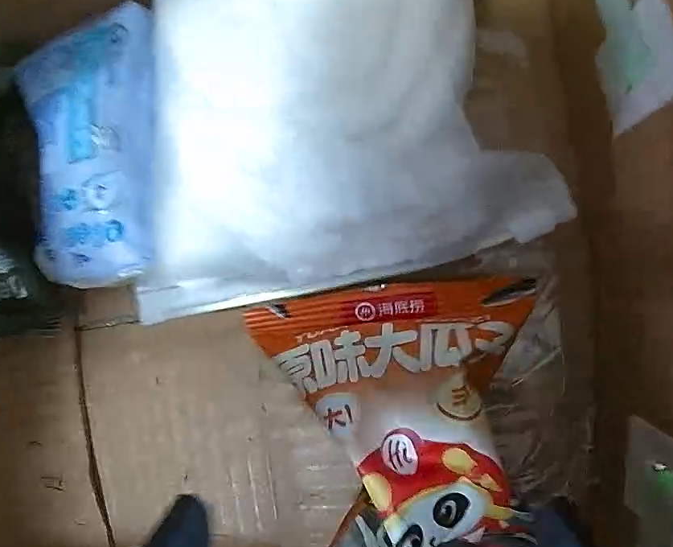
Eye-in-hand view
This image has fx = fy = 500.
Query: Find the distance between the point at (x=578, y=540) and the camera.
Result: About 8.0 cm.
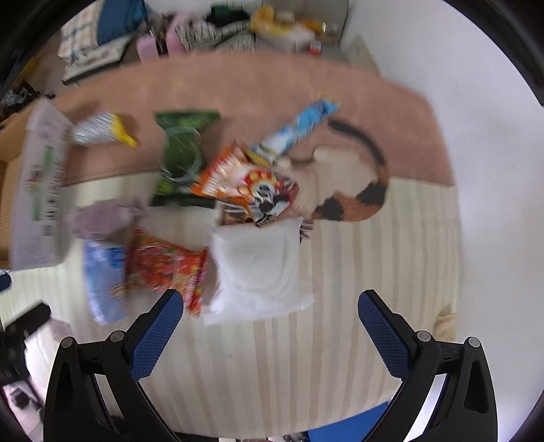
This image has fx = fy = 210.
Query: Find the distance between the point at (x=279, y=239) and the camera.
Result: About 25.5 cm.
